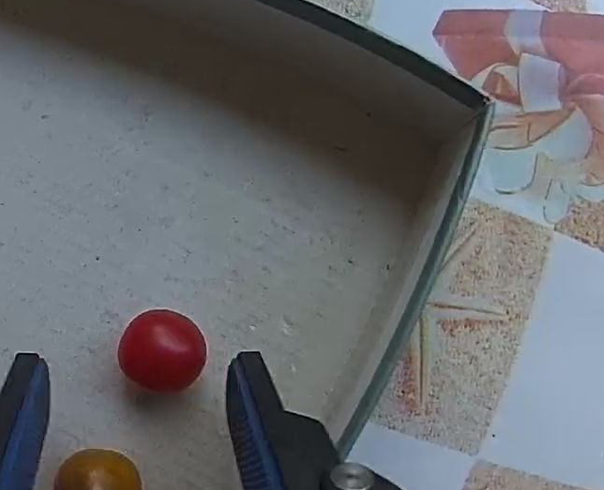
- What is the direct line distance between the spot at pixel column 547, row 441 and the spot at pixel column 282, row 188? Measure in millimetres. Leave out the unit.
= 104
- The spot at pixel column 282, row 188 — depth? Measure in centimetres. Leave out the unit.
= 14.6
